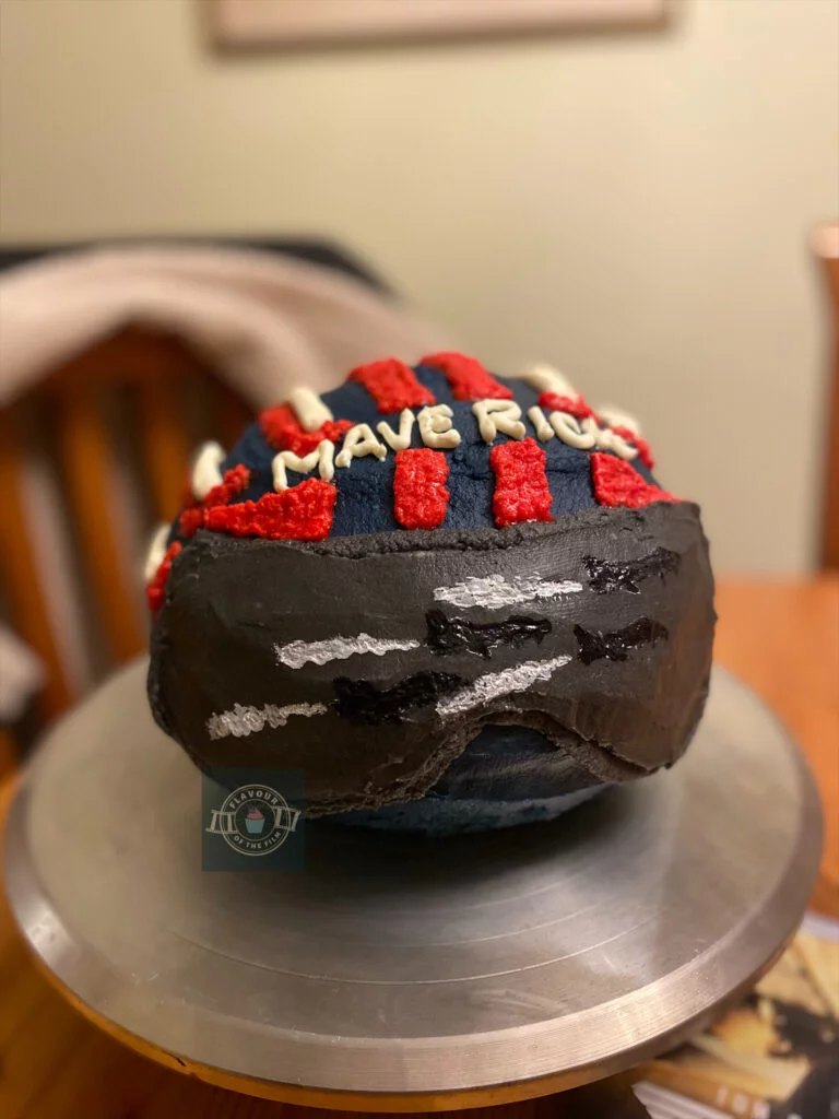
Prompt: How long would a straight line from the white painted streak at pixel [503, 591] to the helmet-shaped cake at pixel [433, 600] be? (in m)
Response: 0.024

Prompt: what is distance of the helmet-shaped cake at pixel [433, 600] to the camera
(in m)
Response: 0.463

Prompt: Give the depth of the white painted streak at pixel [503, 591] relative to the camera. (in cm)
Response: 46.6

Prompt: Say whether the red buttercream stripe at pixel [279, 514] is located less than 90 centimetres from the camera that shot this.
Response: yes

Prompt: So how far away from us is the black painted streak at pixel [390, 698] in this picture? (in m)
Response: 0.463

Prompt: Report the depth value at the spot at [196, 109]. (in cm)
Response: 64.8

